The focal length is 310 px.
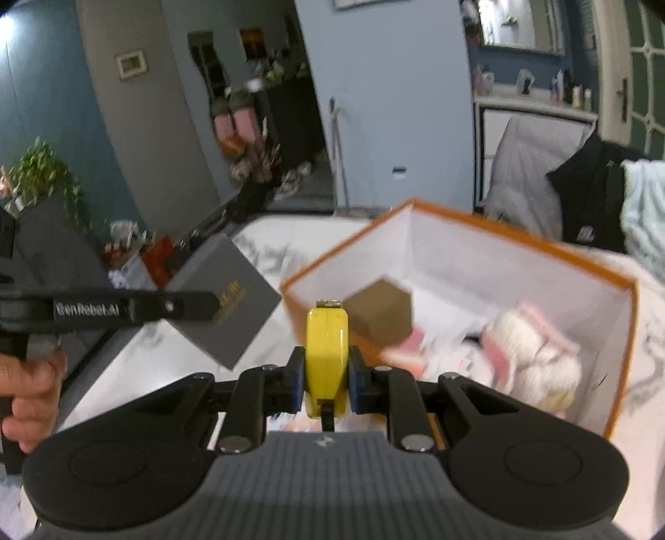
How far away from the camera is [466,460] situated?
0.05m

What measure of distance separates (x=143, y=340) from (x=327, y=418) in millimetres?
456

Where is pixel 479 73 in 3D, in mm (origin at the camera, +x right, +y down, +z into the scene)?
(995, -1354, 1528)

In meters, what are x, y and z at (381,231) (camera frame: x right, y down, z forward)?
(0.065, -0.057, 0.365)

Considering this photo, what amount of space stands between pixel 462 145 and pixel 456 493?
1.89 meters

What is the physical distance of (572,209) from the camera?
0.59 meters

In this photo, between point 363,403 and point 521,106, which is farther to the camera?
point 521,106

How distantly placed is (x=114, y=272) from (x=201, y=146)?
1436 mm

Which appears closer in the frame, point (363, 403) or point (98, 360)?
point (363, 403)

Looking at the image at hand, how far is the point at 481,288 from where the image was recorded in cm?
36.9

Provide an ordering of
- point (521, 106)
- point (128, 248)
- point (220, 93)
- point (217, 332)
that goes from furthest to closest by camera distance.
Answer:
point (220, 93) > point (128, 248) > point (521, 106) > point (217, 332)

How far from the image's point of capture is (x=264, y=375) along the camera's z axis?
0.09 meters

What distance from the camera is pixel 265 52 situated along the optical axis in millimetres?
2752

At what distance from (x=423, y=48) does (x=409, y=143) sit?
1.953ft

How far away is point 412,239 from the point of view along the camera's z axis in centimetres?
41.6

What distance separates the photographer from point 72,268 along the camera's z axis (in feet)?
4.04

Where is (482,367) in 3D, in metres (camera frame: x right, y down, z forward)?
(0.135, 0.076, 0.240)

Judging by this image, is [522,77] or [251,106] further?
[251,106]

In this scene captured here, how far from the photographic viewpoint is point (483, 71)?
1551mm

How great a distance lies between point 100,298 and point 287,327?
307 millimetres

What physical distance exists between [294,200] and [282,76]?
158.3cm

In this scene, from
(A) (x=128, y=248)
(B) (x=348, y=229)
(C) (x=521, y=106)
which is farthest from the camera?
(A) (x=128, y=248)

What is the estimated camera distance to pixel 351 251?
341 millimetres
